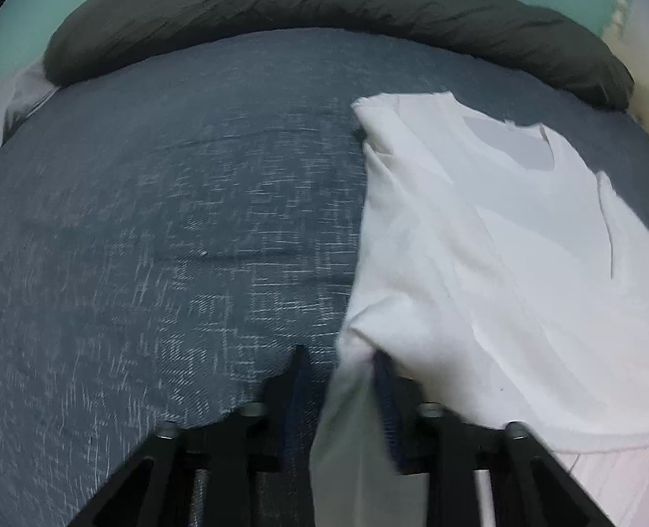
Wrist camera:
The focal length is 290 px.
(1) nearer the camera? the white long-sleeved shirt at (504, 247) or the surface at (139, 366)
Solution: surface at (139, 366)
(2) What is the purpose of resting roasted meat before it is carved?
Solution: To help it retain its juices
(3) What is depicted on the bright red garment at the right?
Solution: The garment is white, not red.
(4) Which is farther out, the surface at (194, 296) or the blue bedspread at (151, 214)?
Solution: blue bedspread at (151, 214)
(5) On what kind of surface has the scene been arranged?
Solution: A fabric-covered surface, resembling a bed
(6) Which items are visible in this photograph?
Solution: A white garment, a dark patterned fabric surface, a dark rolled or padded item along the far edge, and two black gripper fingers are visible.
